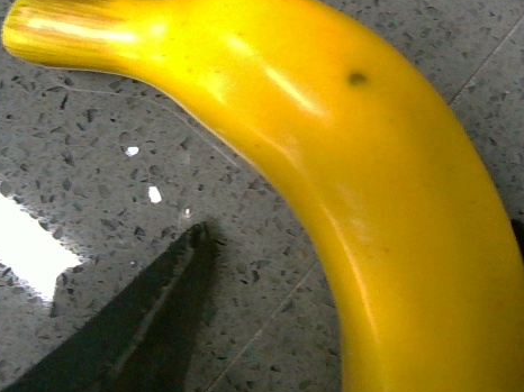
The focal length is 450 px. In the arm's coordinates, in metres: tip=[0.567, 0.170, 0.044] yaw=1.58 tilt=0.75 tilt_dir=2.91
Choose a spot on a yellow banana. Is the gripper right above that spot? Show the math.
Yellow banana: pixel (381, 175)
Where the gripper would land: (343, 233)
Offset right in the picture: about -0.002 m
Offset up in the picture: about 0.010 m
Picture right, in the arm's axes = (cos(yaw), sin(yaw)) = (cos(1.58), sin(1.58)) = (-0.009, 1.000)
Picture up, in the arm's axes = (-sin(yaw), cos(yaw)) = (-1.000, -0.009)
Move = offset right * picture right + offset up * picture up = -0.002 * (-0.009, 1.000) + 0.010 * (-1.000, -0.009) = (-0.010, -0.002) m
Goal = tip + move = (0.567, 0.170) + (-0.010, -0.002) = (0.557, 0.168) m
Distance to move = sqrt((-0.010)^2 + (-0.002)^2) = 0.010 m
Lined up (within 0.02 m)? 0.010 < 0.02, so yes
